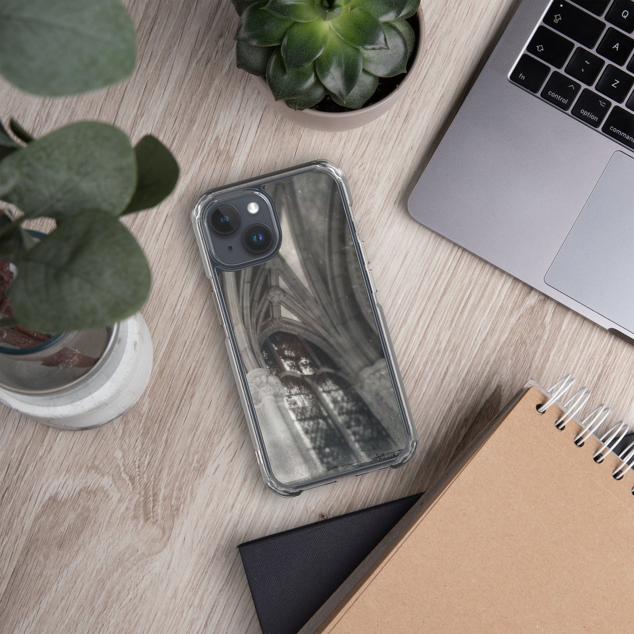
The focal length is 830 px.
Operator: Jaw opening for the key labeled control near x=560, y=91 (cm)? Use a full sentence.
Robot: For the key labeled control near x=560, y=91, the width is 1.5 cm.
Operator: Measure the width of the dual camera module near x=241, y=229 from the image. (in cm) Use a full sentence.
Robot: A gripper closing on the dual camera module near x=241, y=229 needs an opening of about 3.5 cm.
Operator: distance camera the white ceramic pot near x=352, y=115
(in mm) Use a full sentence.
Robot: The white ceramic pot near x=352, y=115 sits 346 mm from the camera.
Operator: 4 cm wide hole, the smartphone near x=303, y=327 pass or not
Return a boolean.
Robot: false
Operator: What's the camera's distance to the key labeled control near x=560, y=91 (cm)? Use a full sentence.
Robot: From the viewpoint of this photo, the key labeled control near x=560, y=91 is 38.9 cm away.
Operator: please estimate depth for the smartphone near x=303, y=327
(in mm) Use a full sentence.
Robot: Seen from the camera, the smartphone near x=303, y=327 lies at a depth of 402 mm.
